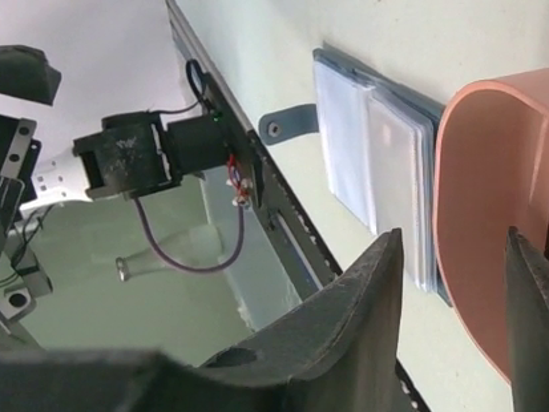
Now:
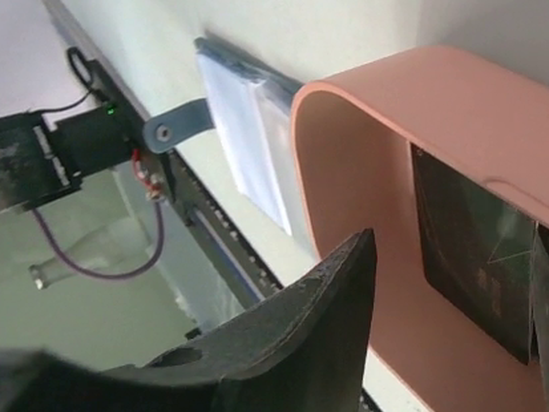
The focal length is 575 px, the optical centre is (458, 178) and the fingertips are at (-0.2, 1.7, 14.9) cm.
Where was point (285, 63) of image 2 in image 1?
[396, 70]
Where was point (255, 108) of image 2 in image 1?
[363, 110]
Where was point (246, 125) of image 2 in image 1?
[350, 127]
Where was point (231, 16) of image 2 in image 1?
[352, 29]
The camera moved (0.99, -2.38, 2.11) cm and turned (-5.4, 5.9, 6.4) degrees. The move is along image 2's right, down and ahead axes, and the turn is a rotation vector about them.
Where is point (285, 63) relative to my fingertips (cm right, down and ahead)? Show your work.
Match in image 1: (396, 70)
Lens distortion: small
Corrected for the turn = (396, 70) rotated by (5.4, -5.9, -6.4) degrees = (318, 22)
Disparity in y = 22 − 63 = -41 px
Pixels from centre = 22 − 178 = -156 px
Depth = (focal length × move down − pixels from centre × move ahead) ÷ disparity = (575 × (-2.38) − (-156) × 2.11) ÷ (-41) = (-1368.5 − (-329.16)) ÷ (-41) = -1039.34 ÷ (-41) = 25.3 cm
Right of the camera = (x − centre x) × depth ÷ focal length = (285 − 458) × 25.3 ÷ 575 = -7.6 cm
Down from the camera = (y − centre y) × depth ÷ focal length = (63 − 178) × 25.3 ÷ 575 = -5.1 cm
From the fingertips = (right, down, depth) − fingertips = (-7.6, -5.1, 25.3) − (-0.2, 1.7, 14.9) = (-7.4, -6.8, 10.4) cm
Would closing now pinch that exact spot? no
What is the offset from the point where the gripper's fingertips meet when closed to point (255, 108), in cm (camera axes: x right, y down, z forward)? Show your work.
Match in image 1: (363, 110)
Lens distortion: small
Corrected for the turn = (363, 110) rotated by (5.4, -5.9, -6.4) degrees = (289, 67)
Disparity in y = 67 − 108 = -41 px
Pixels from centre = 67 − 178 = -111 px
Depth = (focal length × move down − pixels from centre × move ahead) ÷ disparity = (575 × (-2.38) − (-111) × 2.11) ÷ (-41) = (-1368.5 − (-234.21)) ÷ (-41) = -1134.29 ÷ (-41) = 27.7 cm
Right of the camera = (x − centre x) × depth ÷ focal length = (255 − 458) × 27.7 ÷ 575 = -9.8 cm
Down from the camera = (y − centre y) × depth ÷ focal length = (108 − 178) × 27.7 ÷ 575 = -3.4 cm
From the fingertips = (right, down, depth) − fingertips = (-9.8, -3.4, 27.7) − (-0.2, 1.7, 14.9) = (-9.6, -5.1, 12.8) cm
Would closing now pinch that exact spot? no
